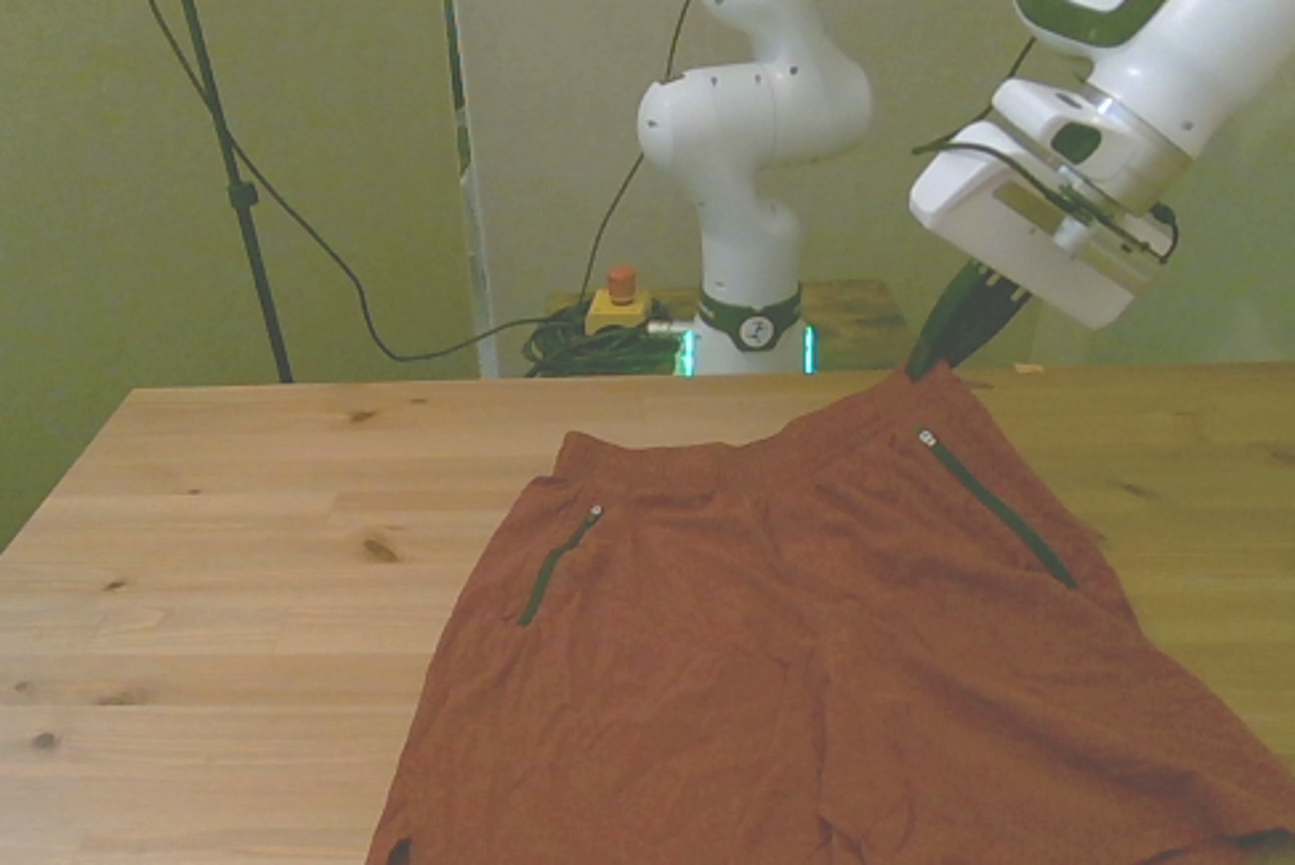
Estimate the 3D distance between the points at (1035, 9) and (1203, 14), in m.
0.100
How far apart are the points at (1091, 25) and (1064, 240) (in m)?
0.136
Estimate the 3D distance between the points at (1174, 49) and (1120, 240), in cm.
13.3
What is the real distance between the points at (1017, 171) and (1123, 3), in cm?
11.3
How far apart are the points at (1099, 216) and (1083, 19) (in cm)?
12.3
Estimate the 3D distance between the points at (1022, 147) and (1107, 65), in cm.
8.4
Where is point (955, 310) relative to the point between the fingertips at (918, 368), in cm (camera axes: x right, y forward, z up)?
1.5, -3.9, 3.9
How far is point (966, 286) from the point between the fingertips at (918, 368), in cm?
7.4
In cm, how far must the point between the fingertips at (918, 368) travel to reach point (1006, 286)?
8.6
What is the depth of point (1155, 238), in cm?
72.3
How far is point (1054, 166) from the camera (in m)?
0.658
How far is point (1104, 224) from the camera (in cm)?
69.1
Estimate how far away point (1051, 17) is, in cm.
67.2
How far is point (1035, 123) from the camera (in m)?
0.640
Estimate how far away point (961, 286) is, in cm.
74.3
